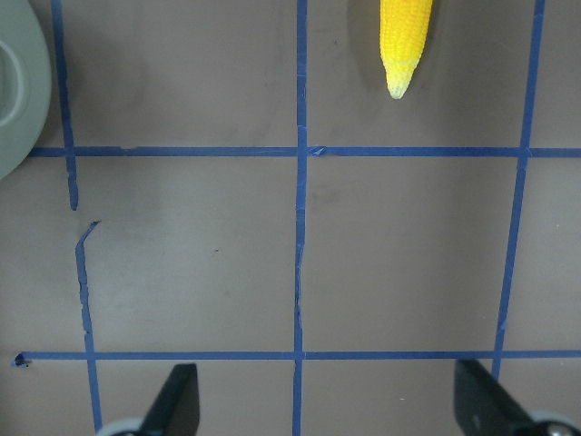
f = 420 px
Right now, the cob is 33.0 cm from the gripper tips.
